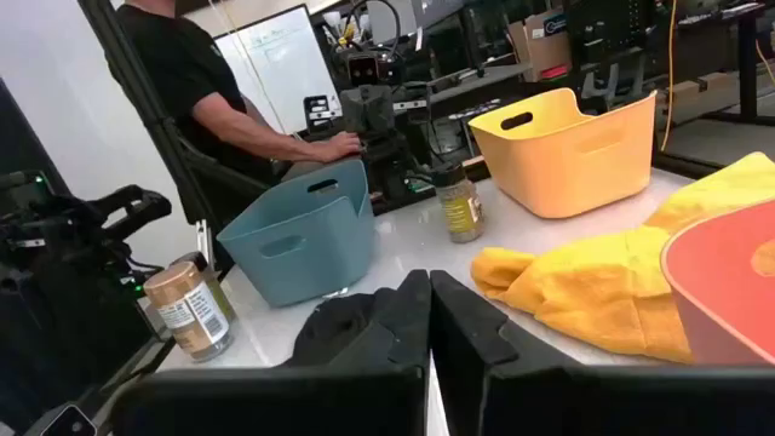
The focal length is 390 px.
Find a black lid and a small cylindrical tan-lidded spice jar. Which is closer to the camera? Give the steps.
Black lid: at (451, 173), depth ≈ 51.8 cm
Small cylindrical tan-lidded spice jar: at (178, 292), depth ≈ 45.6 cm
Compare the depths: 45.6 < 51.8
Answer: small cylindrical tan-lidded spice jar
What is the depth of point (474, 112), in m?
1.078
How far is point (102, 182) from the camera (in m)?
2.668
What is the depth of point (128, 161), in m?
2.776
